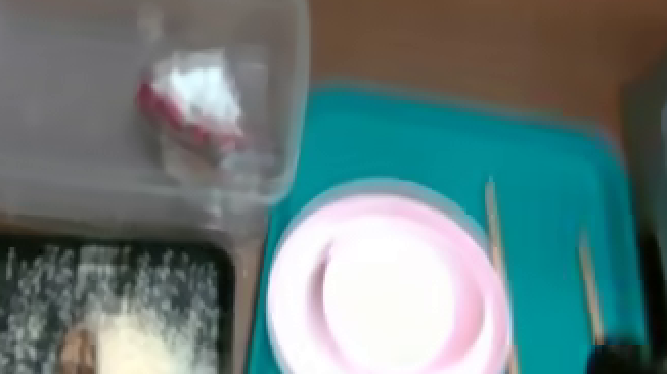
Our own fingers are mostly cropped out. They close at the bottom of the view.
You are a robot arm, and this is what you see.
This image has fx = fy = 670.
From the tips of the fingers, how far forward along the approach axis is the pink plate @ column 387, row 305? A rough figure will do. Roughly 0.33 meters.
Relative to the TCP, is the pink plate @ column 387, row 305 off to the right? Yes.
